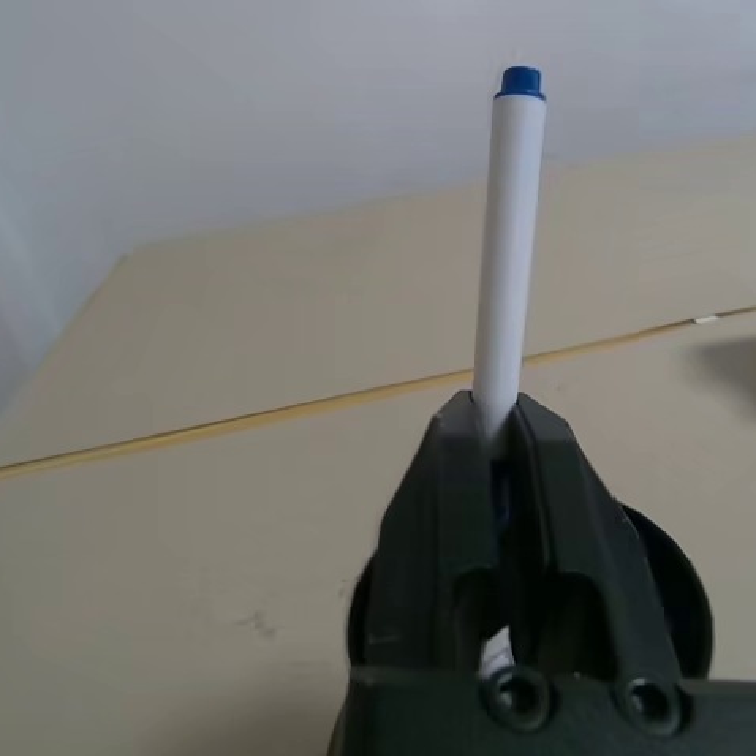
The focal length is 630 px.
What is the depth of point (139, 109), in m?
1.02
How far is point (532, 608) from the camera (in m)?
0.09
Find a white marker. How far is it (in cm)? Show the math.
Pixel: (502, 255)
Edges: (490, 442), (523, 67)
Size in pixels = √((523 − 490)² + (442 − 67)²) = 376 px
True size ≈ 6.8 cm
Depth = focal length × true size ÷ size in pixels = 630 × 6.8 ÷ 376 = 11.4 cm
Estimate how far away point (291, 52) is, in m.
1.02
